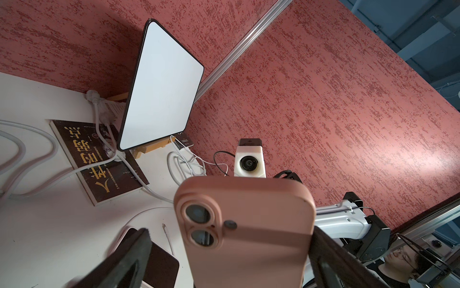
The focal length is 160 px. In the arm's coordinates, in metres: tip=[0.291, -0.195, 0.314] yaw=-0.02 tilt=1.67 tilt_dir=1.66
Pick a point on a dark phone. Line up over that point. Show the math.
Dark phone: pixel (159, 264)
Where the gripper would land: (219, 241)
Offset right in the image: about 0.097 m, ignoring height (the point only appears left of the landing spot because of the viewpoint)
Offset up in the image: about 0.183 m, ignoring height (the point only appears below the landing spot because of the viewpoint)
Image right, in the arm's axes = (cos(yaw), sin(yaw)) = (cos(-0.02), sin(-0.02)) = (1.000, -0.020)
Image up, in the arm's axes = (-sin(yaw), cos(yaw)) = (0.020, 1.000)
Move = offset right * image right + offset up * image up = 0.097 * (1.000, -0.020) + 0.183 * (0.020, 1.000) = (0.101, 0.181) m
New position = tip + move = (0.291, -0.195) + (0.101, 0.181) = (0.392, -0.014) m
Distance to move = sqrt(0.101^2 + 0.181^2) = 0.207 m
Lined up before the move (within 0.02 m)? 0.207 >= 0.02, so no
